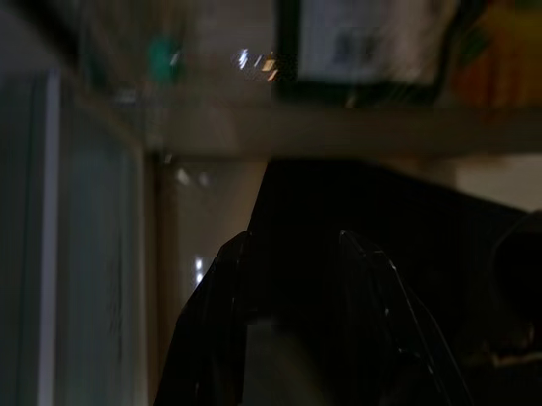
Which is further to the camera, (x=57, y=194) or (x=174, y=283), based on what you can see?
(x=174, y=283)

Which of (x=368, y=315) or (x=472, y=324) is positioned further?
(x=472, y=324)

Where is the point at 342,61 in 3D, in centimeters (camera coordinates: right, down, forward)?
(4.5, -8.8, 20.9)

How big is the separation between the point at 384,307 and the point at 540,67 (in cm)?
26.5

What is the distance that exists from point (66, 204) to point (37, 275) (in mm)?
70

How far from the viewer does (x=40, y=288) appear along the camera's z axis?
29.4 centimetres

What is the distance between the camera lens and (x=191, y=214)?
2.017 feet

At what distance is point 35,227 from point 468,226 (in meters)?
0.667

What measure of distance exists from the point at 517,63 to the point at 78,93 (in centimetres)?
39.7

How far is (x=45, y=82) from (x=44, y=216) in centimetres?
12.9

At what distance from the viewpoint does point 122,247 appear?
48.8cm

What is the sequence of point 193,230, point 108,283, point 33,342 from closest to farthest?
point 33,342 → point 108,283 → point 193,230

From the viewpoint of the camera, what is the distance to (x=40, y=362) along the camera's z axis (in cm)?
28.6

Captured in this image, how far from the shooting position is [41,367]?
0.934 feet

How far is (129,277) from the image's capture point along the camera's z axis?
496 mm

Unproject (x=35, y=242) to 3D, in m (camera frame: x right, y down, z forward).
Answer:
(-0.210, 0.035, 0.300)

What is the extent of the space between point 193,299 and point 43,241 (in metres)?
0.285

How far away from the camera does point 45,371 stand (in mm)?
284

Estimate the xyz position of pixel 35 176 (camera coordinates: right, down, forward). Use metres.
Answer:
(-0.217, -0.025, 0.310)

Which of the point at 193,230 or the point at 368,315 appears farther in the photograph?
the point at 193,230

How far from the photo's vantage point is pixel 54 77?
31.9 cm

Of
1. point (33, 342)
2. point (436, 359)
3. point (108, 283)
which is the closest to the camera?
point (436, 359)

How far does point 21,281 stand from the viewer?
0.295 m
